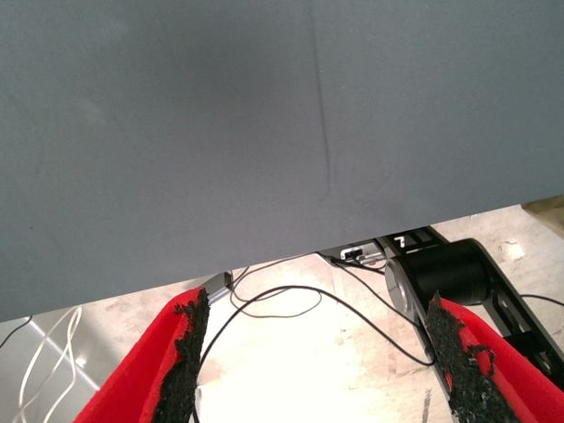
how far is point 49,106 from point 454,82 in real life 30.6 cm
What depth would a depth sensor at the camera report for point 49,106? 25.3 cm
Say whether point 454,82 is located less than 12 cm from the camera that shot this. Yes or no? no
